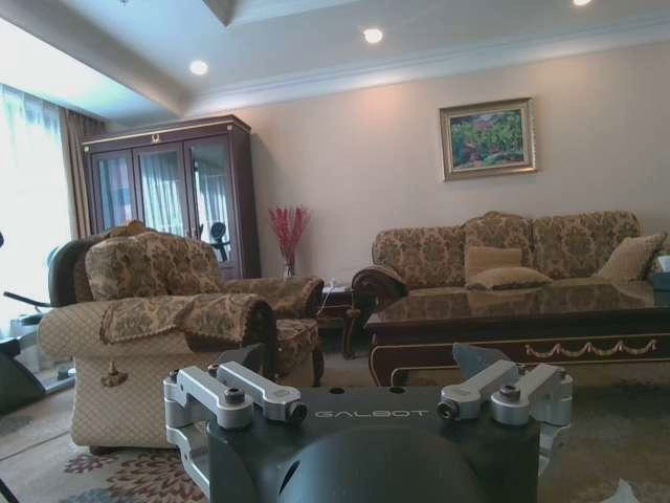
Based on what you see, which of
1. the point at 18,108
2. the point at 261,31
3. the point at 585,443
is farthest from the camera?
the point at 18,108

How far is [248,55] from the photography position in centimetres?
340.9

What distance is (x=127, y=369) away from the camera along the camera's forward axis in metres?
1.663

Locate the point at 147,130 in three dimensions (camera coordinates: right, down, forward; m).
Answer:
(-1.685, -1.120, 3.649)

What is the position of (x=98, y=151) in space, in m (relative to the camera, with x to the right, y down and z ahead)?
(-2.191, -0.969, 3.777)

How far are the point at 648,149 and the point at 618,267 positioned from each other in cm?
125.8

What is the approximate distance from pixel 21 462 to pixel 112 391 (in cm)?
52.1

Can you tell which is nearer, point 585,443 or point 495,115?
point 585,443

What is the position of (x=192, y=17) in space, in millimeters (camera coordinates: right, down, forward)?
(-994, -1645, 2817)

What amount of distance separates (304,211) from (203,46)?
5.108 ft

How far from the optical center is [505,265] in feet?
10.357

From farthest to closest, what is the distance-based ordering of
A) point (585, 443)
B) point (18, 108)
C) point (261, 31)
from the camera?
point (18, 108) > point (261, 31) > point (585, 443)

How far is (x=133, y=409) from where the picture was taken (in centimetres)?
167.5

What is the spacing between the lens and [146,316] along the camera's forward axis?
152.7cm

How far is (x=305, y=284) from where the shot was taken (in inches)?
93.82

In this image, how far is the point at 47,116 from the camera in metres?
3.683

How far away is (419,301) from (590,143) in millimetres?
2398

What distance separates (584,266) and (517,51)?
6.226 ft

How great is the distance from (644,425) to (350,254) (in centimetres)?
252.0

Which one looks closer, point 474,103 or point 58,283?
point 58,283

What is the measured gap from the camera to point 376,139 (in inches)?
147.24

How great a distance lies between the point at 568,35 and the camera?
3.424 m
